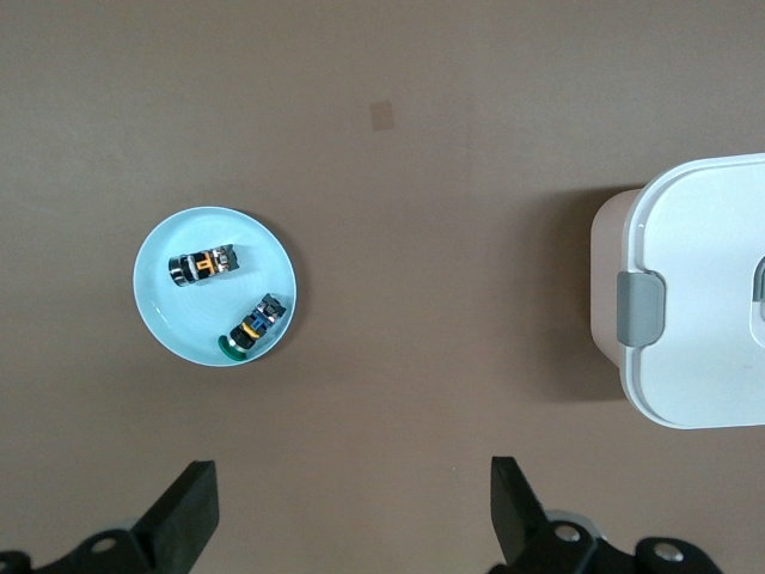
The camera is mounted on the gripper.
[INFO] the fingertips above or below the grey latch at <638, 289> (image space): below
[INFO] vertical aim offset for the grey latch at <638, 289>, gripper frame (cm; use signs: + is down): -4.4
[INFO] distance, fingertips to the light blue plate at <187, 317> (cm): 44.1
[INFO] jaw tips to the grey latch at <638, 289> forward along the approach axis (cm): 22.7
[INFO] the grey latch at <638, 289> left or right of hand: right
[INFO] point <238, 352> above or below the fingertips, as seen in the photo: above
